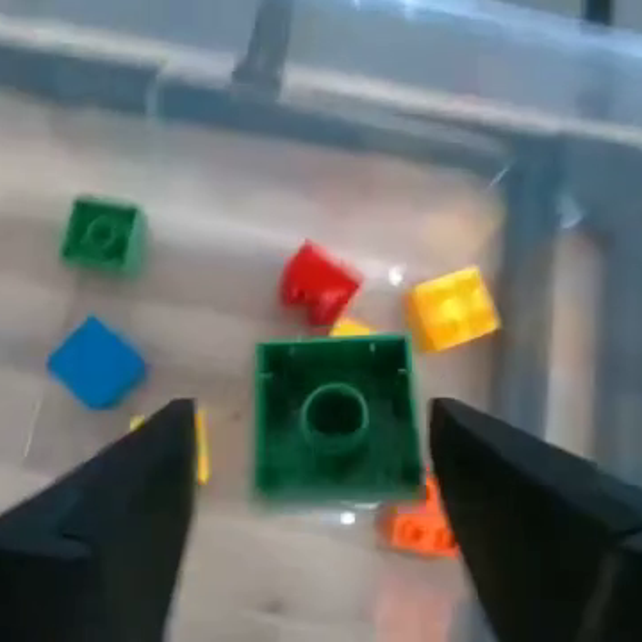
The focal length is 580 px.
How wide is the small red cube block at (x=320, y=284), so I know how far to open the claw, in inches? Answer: 1.2in
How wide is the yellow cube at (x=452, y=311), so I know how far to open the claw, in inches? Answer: 1.5in
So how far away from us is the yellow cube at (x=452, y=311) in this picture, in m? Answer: 0.273m
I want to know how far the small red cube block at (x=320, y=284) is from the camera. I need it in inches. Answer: 10.3in
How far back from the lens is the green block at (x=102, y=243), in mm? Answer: 271mm
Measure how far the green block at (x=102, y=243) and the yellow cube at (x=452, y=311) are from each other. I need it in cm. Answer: 16.7cm
